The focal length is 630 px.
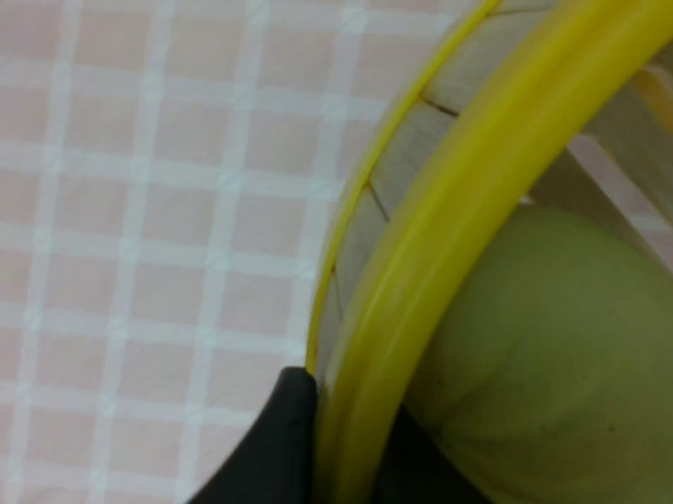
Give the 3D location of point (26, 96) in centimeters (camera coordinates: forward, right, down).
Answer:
(31.1, -15.3, -7.7)

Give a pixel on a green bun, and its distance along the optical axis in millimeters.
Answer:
(568, 350), 116 millimeters

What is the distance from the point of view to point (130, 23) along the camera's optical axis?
30.6cm

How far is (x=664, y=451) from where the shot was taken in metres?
0.123

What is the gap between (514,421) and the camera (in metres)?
0.115

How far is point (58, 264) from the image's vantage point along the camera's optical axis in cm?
31.8

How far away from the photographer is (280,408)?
0.098m

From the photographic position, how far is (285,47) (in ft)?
0.994

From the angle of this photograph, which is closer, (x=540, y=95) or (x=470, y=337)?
(x=540, y=95)

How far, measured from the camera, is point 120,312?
1.045 ft

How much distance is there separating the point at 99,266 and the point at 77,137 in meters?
0.065

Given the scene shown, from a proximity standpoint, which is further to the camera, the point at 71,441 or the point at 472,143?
the point at 71,441

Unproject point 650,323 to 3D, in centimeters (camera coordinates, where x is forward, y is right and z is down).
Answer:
(11.8, 5.8, 1.3)

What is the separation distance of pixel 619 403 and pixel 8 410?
0.307m

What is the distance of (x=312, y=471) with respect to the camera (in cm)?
8.5

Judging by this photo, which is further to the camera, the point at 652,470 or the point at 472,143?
the point at 652,470

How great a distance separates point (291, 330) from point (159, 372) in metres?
0.072

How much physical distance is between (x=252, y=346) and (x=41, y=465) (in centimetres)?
12.9
